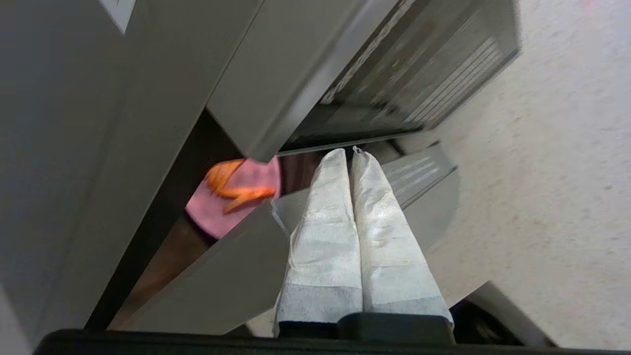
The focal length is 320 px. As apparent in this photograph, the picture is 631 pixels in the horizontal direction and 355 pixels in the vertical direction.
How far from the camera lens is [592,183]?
285 millimetres

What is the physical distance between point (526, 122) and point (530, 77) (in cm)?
4.2

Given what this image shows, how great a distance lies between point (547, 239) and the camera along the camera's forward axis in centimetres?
31.3

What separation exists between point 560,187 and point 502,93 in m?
0.11

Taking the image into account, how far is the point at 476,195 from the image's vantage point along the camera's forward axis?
0.34 m

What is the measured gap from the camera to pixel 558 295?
31.6cm

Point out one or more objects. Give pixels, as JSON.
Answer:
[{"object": "microwave", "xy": [276, 64]}]

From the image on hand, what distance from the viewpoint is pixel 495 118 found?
1.046 feet

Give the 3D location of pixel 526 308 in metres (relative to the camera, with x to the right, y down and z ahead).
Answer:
(0.223, 0.138, 0.332)

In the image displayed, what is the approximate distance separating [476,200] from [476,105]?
0.10 m

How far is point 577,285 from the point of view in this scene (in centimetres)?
30.6

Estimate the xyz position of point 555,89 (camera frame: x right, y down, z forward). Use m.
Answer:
(0.221, -0.082, 0.289)

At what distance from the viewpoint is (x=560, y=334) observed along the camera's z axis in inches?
12.57

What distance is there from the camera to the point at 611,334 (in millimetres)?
298

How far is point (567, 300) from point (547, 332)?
0.135 feet
